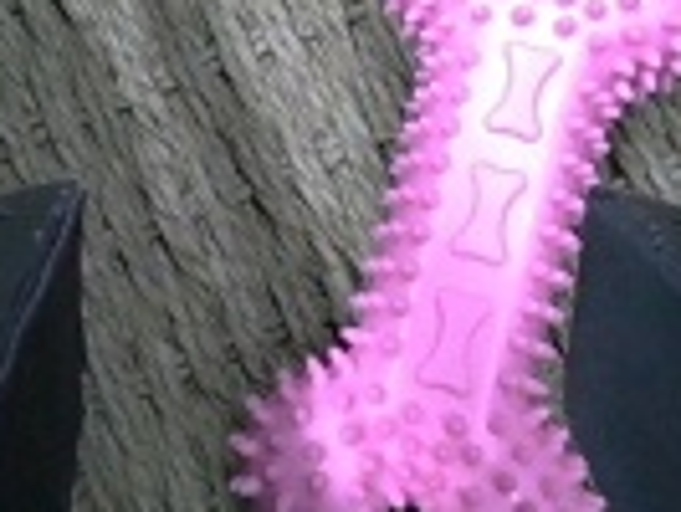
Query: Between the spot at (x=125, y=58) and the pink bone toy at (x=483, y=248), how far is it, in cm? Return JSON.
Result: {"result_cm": 7.9}
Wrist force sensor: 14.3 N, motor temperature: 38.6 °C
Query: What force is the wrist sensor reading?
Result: 14.3 N
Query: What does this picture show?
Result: A pink, bone-shaped toy covered in spikes is on a grey-brown woven-looking surface, with a dark gripper finger on either side.
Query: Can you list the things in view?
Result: A pink spiky bone toy, two dark gripper fingers and a woven-looking grey-brown surface are in view.
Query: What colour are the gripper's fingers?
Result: The gripper's fingers are a dark blue-black.
